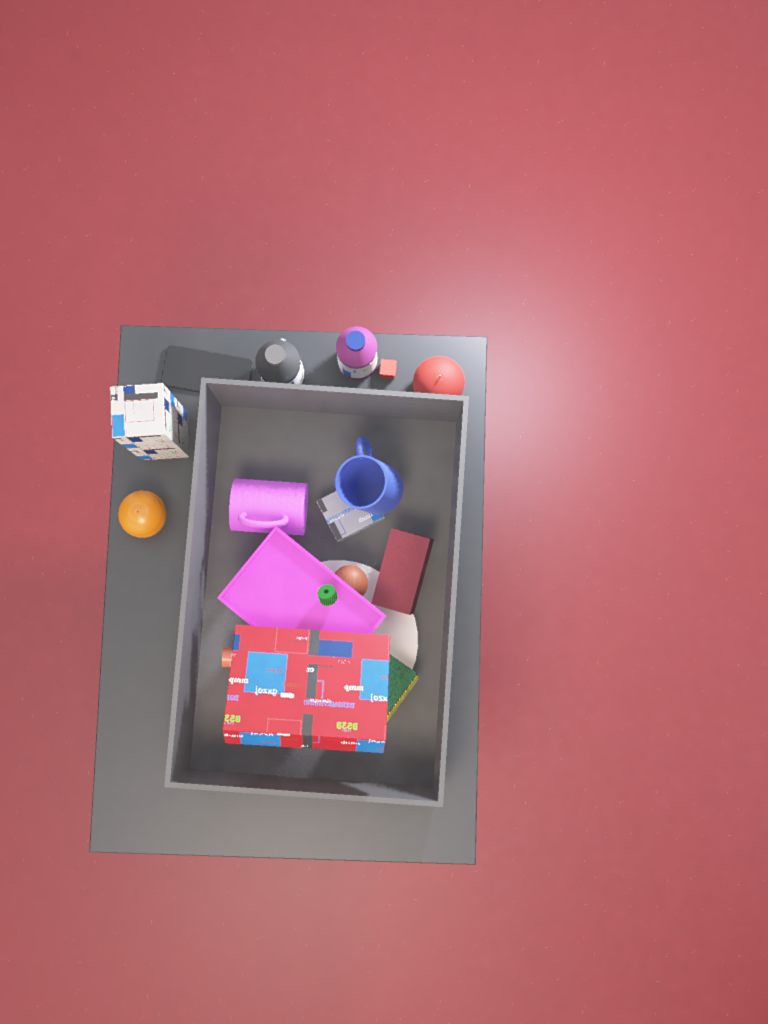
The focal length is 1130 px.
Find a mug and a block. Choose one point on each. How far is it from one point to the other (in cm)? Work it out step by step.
Mug: at (268, 506), depth ≈ 174.9 cm
Block: at (402, 571), depth ≈ 176.0 cm
Difference across the image ≈ 23.1 cm
Depth difference = 176.0 − 174.9 = 1.1 cm
Straight-line distance = √(difference across the image² + depth difference²) = √(23.1² + 1.1²) = 23.1 cm
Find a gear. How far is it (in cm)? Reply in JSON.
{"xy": [327, 595], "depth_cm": 167.4}
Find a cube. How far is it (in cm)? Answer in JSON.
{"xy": [388, 369], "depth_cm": 183.6}
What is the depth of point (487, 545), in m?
2.464
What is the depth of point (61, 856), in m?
2.388
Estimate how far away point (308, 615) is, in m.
1.701
